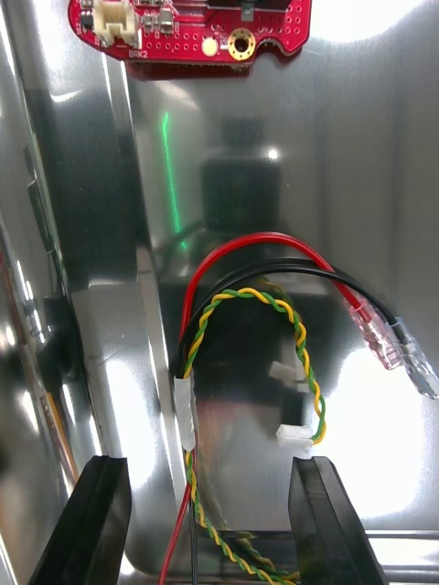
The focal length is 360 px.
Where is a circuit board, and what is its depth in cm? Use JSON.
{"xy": [235, 33], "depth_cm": 7.7}
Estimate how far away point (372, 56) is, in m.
0.08
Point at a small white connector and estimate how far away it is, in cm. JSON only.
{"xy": [109, 23], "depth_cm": 7.1}
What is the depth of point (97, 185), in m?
0.10
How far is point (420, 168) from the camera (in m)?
0.09
